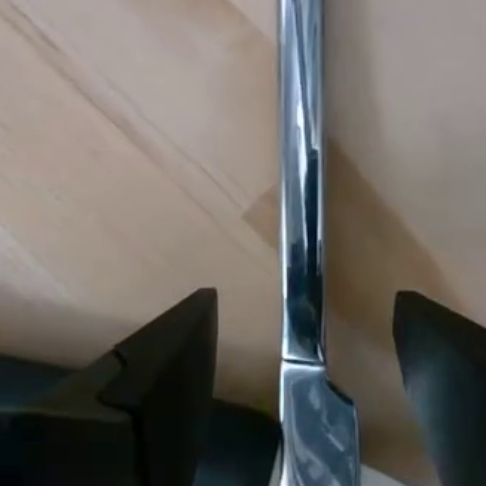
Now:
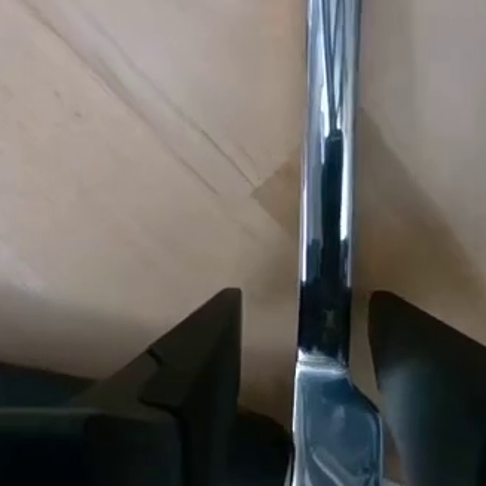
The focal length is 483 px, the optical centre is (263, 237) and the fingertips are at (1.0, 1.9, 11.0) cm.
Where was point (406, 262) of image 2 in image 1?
[380, 274]
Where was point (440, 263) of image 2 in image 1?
[412, 275]
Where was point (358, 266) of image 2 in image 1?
[339, 280]
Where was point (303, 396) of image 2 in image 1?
[288, 391]
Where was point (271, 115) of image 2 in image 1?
[255, 149]
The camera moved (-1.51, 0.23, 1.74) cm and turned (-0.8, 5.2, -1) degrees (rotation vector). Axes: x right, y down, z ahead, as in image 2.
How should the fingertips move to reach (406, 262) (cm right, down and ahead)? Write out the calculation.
In image 1: (380, 274)
Lens distortion: small
Corrected for the turn = (380, 274) rotated by (0.8, -5.2, 1) degrees = (334, 268)
Parallax in x = 334 - 406 = -72 px
Pixels from centre = 334 - 263 = 71 px
Depth = (focal length * move right - pixels from centre * move ahead) / parallax = (483 * (-1.51) - 71 * 1.74) / (-72) = (-729.33 - 123.54) / (-72) = -852.87 / (-72) = 11.8 cm
Right of the camera = (x - centre x) * depth / focal length = (406 - 263) * 11.8 / 483 = 3.5 cm
Down from the camera = (y - centre y) * depth / focal length = (262 - 237) * 11.8 / 483 = 0.6 cm
From the fingertips = (right, down, depth) - fingertips = (3.5, 0.6, 11.8) - (1.0, 1.9, 11.0) = (2.5, -1.3, 0.8) cm
If I closed now, would that point be between the fingertips? maybe
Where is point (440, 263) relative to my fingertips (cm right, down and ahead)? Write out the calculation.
In image 1: (412, 275)
Lens distortion: small
Corrected for the turn = (412, 275) rotated by (0.8, -5.2, 1) degrees = (364, 270)
Parallax in x = 364 - 440 = -76 px
Pixels from centre = 364 - 263 = 101 px
Depth = (focal length * move right - pixels from centre * move ahead) / parallax = (483 * (-1.51) - 101 * 1.74) / (-76) = (-729.33 - 175.74) / (-76) = -905.07 / (-76) = 11.9 cm
Right of the camera = (x - centre x) * depth / focal length = (440 - 263) * 11.9 / 483 = 4.4 cm
Down from the camera = (y - centre y) * depth / focal length = (263 - 237) * 11.9 / 483 = 0.6 cm
From the fingertips = (right, down, depth) - fingertips = (4.4, 0.6, 11.9) - (1.0, 1.9, 11.0) = (3.4, -1.3, 0.9) cm
If I closed now, would that point be between the fingertips? maybe
